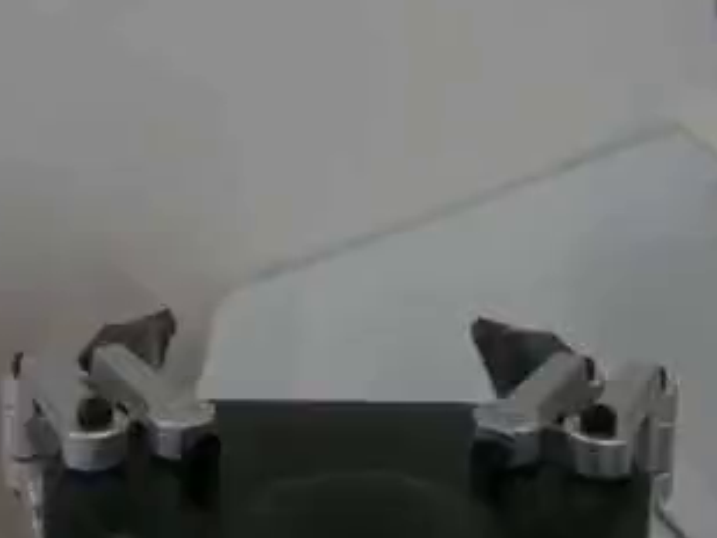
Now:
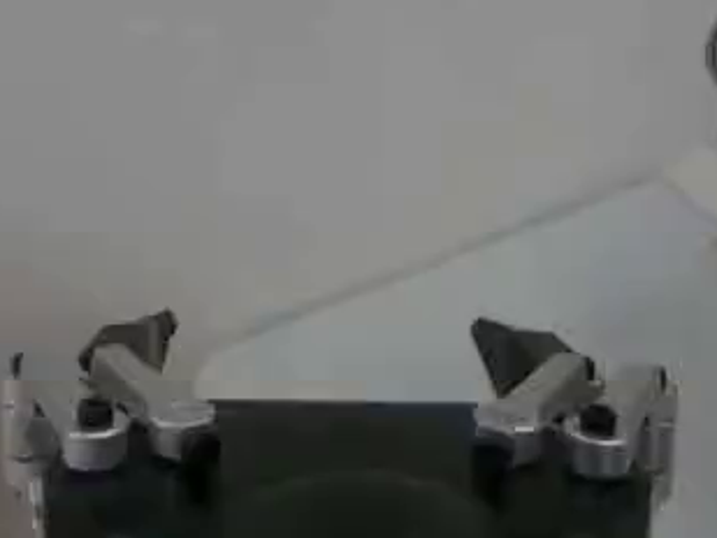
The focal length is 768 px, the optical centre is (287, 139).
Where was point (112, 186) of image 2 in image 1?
[134, 130]
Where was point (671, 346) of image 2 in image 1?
[676, 290]
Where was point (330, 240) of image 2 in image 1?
[346, 186]
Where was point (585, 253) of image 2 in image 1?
[597, 203]
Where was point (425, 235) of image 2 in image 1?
[440, 183]
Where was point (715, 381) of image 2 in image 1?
out of view
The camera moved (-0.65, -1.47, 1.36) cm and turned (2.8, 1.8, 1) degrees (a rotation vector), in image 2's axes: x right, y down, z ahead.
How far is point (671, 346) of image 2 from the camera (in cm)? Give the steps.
Match in image 1: (676, 290)
Lens distortion: small
With the camera's turn undone = (676, 290) rotated by (-2.8, -1.8, -1) degrees = (653, 320)
Parallax in y = 320 - 346 = -26 px
Pixels from centre = 320 - 139 = 181 px
Depth = (focal length × move down - pixels from centre × move ahead) / parallax = (768 × (-1.47) - 181 × 1.36) / (-26) = (-1128.96 - 246.16) / (-26) = -1375.12 / (-26) = 52.9 cm
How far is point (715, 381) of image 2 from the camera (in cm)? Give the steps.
Match in image 1: out of view, so can't triangulate
Estimated depth ≈ 48.7 cm
